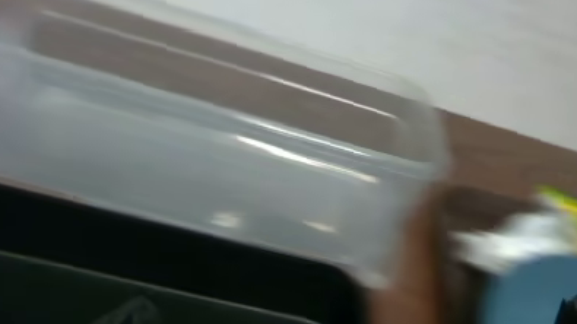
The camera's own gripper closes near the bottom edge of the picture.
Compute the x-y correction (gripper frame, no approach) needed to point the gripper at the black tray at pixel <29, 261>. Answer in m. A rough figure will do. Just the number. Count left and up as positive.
[0.18, -0.10]
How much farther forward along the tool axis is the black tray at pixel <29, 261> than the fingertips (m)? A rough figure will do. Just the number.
0.14
